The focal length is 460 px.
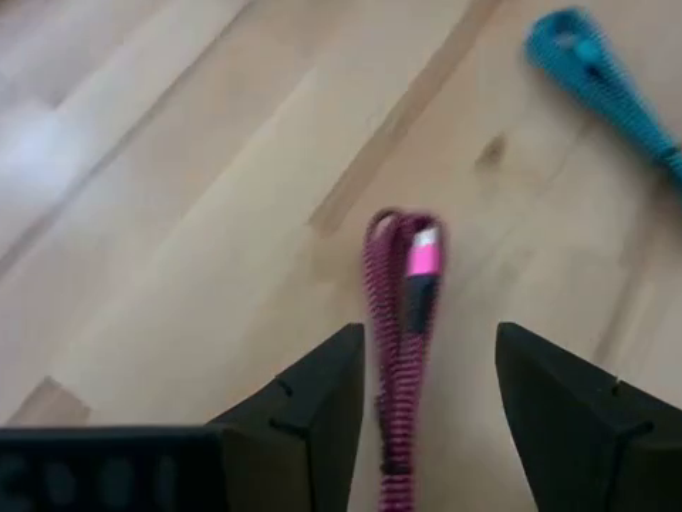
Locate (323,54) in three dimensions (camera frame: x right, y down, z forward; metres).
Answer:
(-0.008, -0.094, 0.218)

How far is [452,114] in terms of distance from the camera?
0.645 ft

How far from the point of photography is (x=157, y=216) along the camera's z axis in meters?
0.195

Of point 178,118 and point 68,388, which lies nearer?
point 68,388

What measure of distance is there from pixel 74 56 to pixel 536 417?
0.259 metres

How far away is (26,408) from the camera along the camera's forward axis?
0.171 meters

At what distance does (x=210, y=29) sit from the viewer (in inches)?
9.16

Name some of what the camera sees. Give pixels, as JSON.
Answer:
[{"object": "pink cable", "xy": [399, 307]}]

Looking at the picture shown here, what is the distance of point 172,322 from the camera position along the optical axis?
0.177 metres

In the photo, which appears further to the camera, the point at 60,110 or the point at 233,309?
the point at 60,110

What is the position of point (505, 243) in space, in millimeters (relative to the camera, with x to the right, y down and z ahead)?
(63, -5, 171)

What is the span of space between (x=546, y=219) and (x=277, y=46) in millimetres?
148

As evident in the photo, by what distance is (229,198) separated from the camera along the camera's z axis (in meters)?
0.194

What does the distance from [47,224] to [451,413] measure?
0.176 meters

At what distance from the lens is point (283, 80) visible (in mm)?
215

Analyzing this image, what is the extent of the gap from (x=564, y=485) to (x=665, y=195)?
0.491ft

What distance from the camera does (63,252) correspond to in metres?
0.194

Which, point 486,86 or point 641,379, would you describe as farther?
point 486,86
